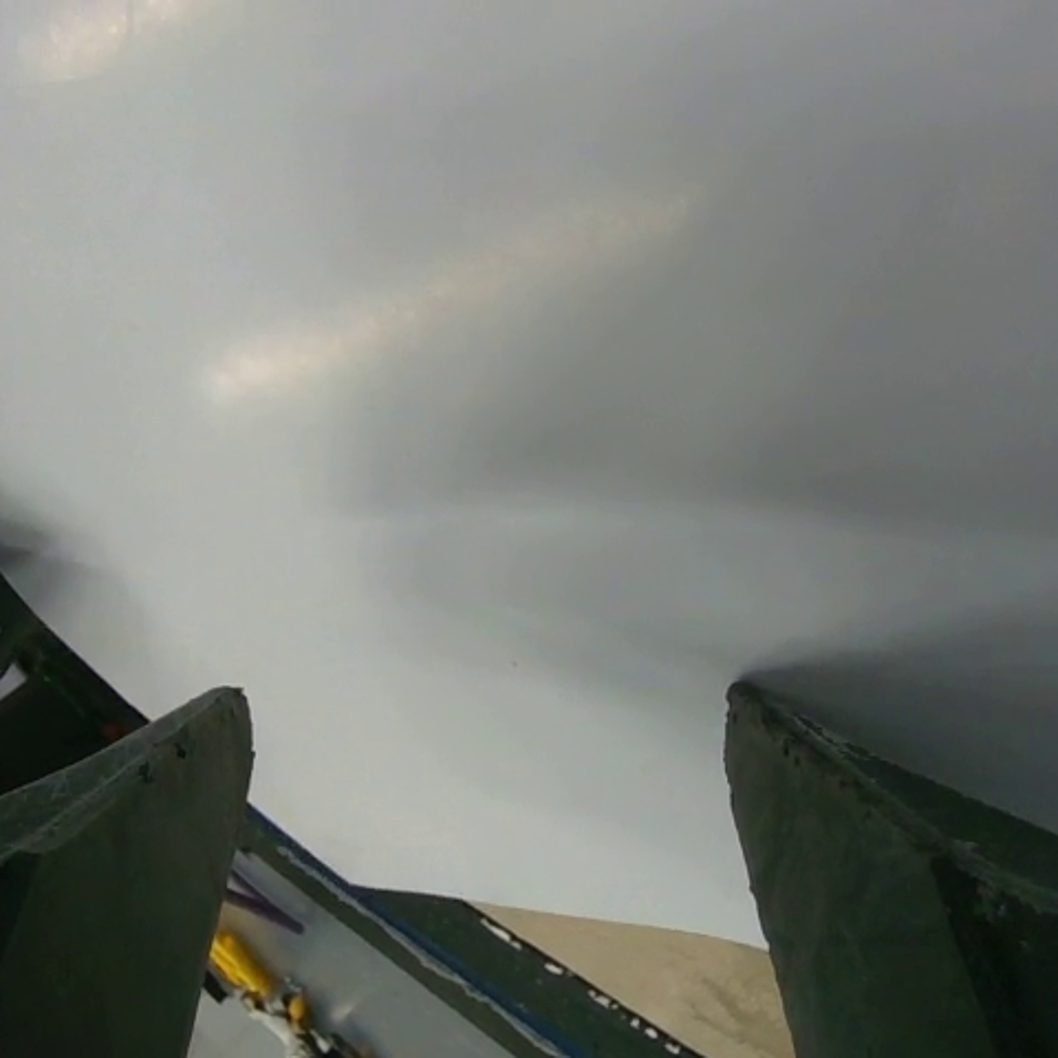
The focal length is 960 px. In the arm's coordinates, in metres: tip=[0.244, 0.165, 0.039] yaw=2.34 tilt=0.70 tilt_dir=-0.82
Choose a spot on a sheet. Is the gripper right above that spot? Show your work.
Sheet: pixel (649, 331)
Going straight down, the gripper lands at: (581, 616)
Error right in the image ≈ 0.005 m
Error up in the image ≈ 0.059 m
Image right, in the arm's axes = (cos(yaw), sin(yaw)) = (cos(2.34), sin(2.34)) = (-0.696, 0.718)
Image up, in the arm's axes = (-sin(yaw), cos(yaw)) = (-0.718, -0.696)
Move = error right × image right + error up × image up = 0.005 × (-0.696, 0.718) + 0.059 × (-0.718, -0.696) = (-0.046, -0.037) m
Target = tip + move = (0.244, 0.165) + (-0.046, -0.037) = (0.198, 0.128) m
Length of the move = √((-0.046)² + (-0.037)²) = 0.059 m
Lined up (within 0.02 m)? 0.059 ≥ 0.02, so no
